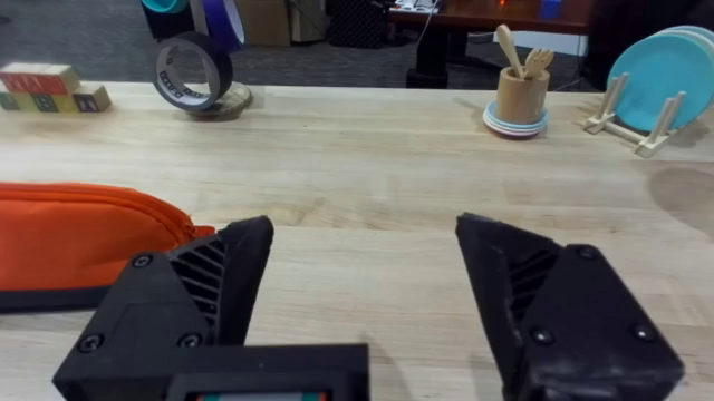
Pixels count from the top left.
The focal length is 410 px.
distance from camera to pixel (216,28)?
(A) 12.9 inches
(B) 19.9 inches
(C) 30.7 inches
B
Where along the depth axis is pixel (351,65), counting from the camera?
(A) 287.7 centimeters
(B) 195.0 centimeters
A
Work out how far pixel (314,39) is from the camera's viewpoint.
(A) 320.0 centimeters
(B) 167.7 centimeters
A
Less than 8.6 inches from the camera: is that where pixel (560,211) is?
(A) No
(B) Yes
A
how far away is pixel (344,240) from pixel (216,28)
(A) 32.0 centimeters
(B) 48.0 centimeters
A
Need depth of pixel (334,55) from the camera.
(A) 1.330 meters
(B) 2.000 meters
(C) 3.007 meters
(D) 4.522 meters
C
